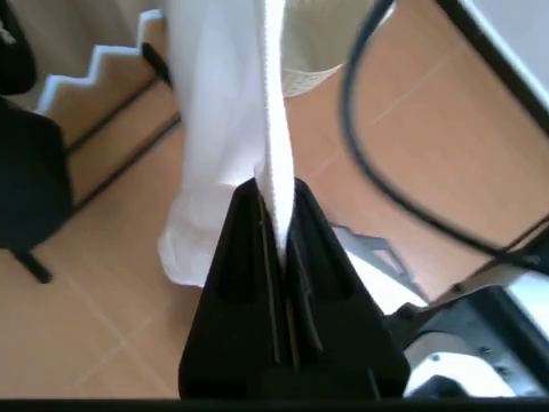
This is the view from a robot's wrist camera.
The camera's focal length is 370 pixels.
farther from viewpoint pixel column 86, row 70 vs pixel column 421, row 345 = pixel column 86, row 70
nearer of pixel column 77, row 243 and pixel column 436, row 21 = pixel column 77, row 243
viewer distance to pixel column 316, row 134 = 1.4 meters
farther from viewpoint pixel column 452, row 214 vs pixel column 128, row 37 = pixel column 452, row 214
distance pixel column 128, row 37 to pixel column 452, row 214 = 1.3 meters
